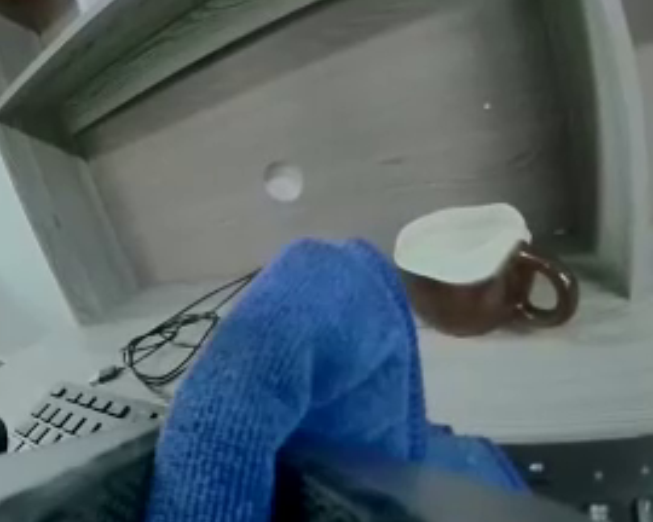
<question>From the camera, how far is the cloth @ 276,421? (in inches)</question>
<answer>about 3.3 inches</answer>
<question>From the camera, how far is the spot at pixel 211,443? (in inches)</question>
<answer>about 2.9 inches</answer>
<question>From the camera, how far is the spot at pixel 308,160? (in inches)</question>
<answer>about 16.1 inches</answer>
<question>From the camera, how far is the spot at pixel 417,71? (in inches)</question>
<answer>about 13.4 inches</answer>
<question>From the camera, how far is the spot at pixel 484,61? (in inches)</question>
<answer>about 12.6 inches</answer>
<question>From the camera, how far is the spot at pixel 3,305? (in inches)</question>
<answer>about 35.2 inches</answer>
